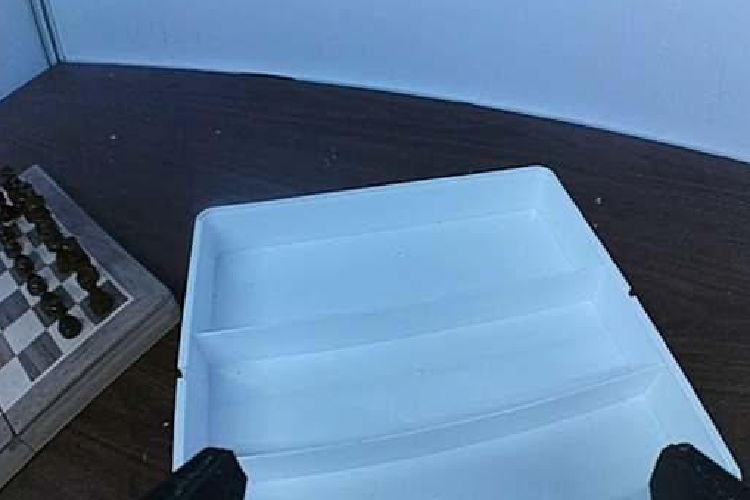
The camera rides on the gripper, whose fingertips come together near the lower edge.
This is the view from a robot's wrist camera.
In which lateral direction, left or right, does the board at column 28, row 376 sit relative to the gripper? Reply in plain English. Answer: In this image, the board at column 28, row 376 sits on the gripper's left.
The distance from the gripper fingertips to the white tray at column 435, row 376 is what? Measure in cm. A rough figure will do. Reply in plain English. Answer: Distance from the fingertips to the white tray: 20 cm.
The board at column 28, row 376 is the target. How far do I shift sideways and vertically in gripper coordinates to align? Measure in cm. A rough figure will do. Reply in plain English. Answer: The in-plane displacement from the gripper axis to the board at column 28, row 376 amounts to 26 cm left and 10 cm down.
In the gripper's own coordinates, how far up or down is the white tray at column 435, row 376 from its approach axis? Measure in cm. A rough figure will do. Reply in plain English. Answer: The up/down move of the end effector in its own frame that lines it up with the white tray at column 435, row 376 is 11 cm down.
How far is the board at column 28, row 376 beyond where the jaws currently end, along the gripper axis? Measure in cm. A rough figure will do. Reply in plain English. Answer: To be level with the board at column 28, row 376, the gripper must still advance 11 cm.
